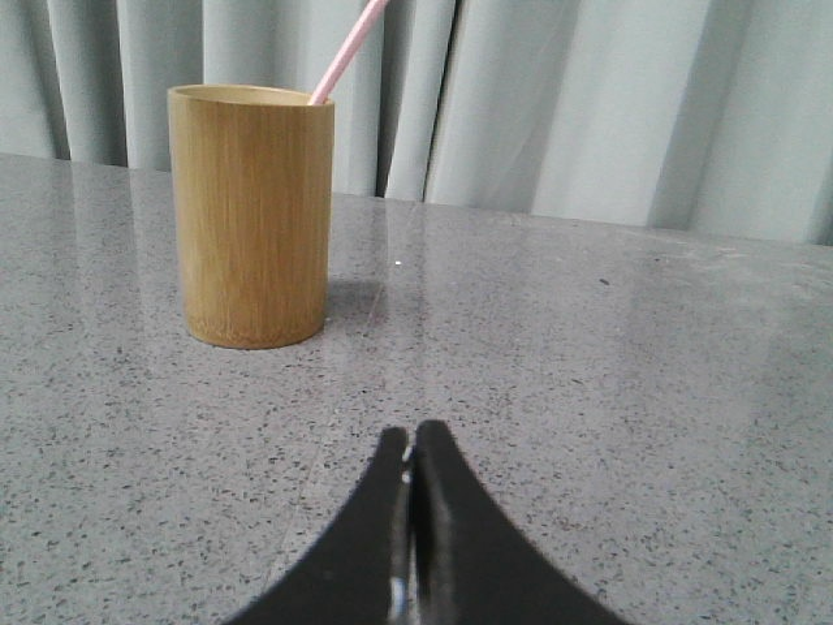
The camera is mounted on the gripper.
Measured left/right from the fingertips, the bamboo cup sits 0.082 m left.
The displacement from the fingertips to the chopstick in the end-effector frame is 0.039 m left, 0.074 m up and 0.269 m forward.
Moving straight along its axis, the tool tip reaches the level of the bamboo cup after 0.209 m.
